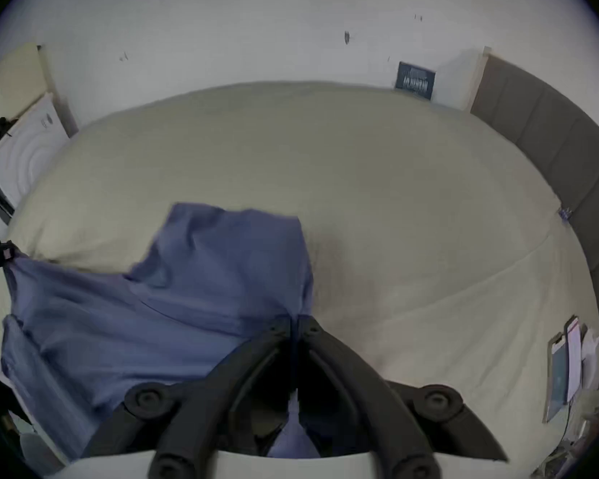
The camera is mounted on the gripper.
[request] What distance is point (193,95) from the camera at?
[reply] about 597 millimetres
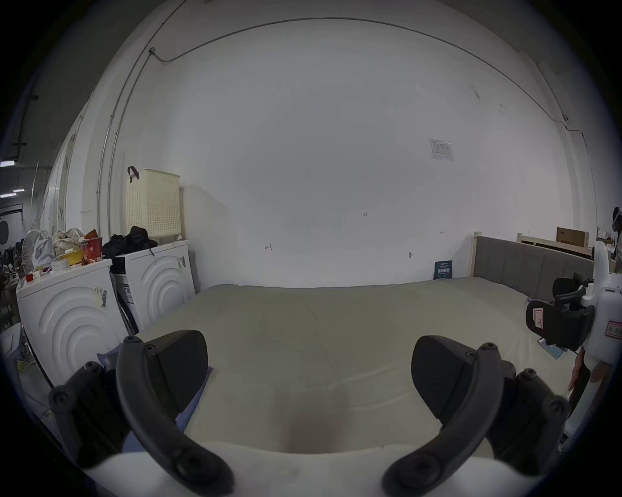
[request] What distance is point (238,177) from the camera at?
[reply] about 1147 millimetres
